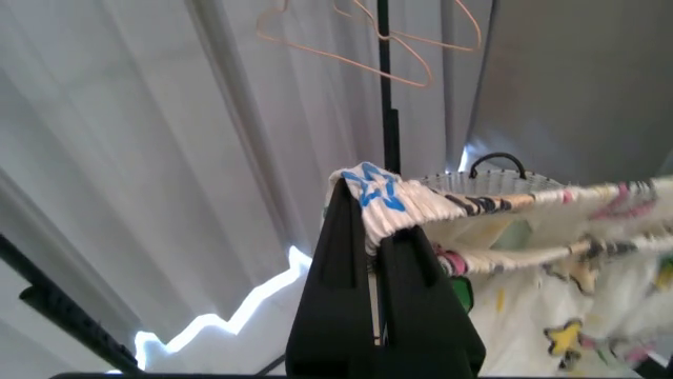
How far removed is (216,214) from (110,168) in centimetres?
31.0

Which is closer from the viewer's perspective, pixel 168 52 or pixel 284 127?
pixel 168 52

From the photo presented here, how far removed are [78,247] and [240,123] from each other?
54.5cm

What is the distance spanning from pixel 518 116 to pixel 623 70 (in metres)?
0.403

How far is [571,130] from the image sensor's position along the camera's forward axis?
139.3 centimetres

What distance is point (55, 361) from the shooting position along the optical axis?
1010mm

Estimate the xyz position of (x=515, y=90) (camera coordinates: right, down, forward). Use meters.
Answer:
(0.808, -0.453, 1.508)

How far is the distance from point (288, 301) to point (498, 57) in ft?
4.478

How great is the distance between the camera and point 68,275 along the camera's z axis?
940 millimetres

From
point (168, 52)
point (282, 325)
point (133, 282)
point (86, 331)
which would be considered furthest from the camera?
point (282, 325)

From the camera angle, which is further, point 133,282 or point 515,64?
point 515,64

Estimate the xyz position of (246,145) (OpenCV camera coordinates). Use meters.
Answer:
(-0.257, -0.138, 1.022)

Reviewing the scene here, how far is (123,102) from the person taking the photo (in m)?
0.798

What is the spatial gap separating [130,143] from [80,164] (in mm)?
125

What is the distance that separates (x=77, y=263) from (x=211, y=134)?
51.6 centimetres

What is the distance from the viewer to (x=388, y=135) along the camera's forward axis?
0.799 m

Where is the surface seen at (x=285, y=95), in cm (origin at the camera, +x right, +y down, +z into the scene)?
(-13.9, -28.3, 100.1)

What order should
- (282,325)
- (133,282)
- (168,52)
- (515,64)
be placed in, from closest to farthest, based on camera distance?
1. (168,52)
2. (133,282)
3. (282,325)
4. (515,64)

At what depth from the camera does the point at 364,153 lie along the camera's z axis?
4.179 feet

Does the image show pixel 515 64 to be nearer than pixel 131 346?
No

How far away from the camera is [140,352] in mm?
1172

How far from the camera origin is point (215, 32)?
0.842 metres

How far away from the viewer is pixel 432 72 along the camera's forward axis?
1.247m
